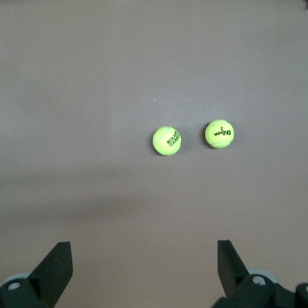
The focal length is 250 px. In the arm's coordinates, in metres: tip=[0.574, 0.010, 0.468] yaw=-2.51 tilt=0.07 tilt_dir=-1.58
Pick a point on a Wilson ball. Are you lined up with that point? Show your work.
Wilson ball: at (219, 133)
Spot straight below the gripper: (147, 167)
Offset right in the image ≈ 0.168 m
Offset up in the image ≈ 0.083 m
Image right, in the arm's axes = (cos(yaw), sin(yaw)) = (cos(-2.51), sin(-2.51)) = (-0.807, -0.590)
Image up, in the arm's axes = (-sin(yaw), cos(yaw)) = (0.590, -0.807)
Move = offset right × image right + offset up × image up = 0.168 × (-0.807, -0.590) + 0.083 × (0.590, -0.807) = (-0.087, -0.166) m
Target = tip + move = (0.574, 0.010) + (-0.087, -0.166) = (0.487, -0.156) m
Length of the move = √((-0.087)² + (-0.166)²) = 0.187 m
Lined up (within 0.02 m)? 0.187 ≥ 0.02, so no
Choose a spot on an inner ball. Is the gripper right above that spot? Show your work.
Inner ball: at (166, 140)
Spot straight below the gripper: (147, 167)
Offset right in the image ≈ 0.045 m
Offset up in the image ≈ 0.068 m
Image right, in the arm's axes = (cos(yaw), sin(yaw)) = (cos(-2.51), sin(-2.51)) = (-0.807, -0.590)
Image up, in the arm's axes = (-sin(yaw), cos(yaw)) = (0.590, -0.807)
Move = offset right × image right + offset up × image up = 0.045 × (-0.807, -0.590) + 0.068 × (0.590, -0.807) = (0.004, -0.081) m
Target = tip + move = (0.574, 0.010) + (0.004, -0.081) = (0.578, -0.071) m
Length of the move = √(0.004² + (-0.081)²) = 0.081 m
Lined up (within 0.02 m)? 0.081 ≥ 0.02, so no
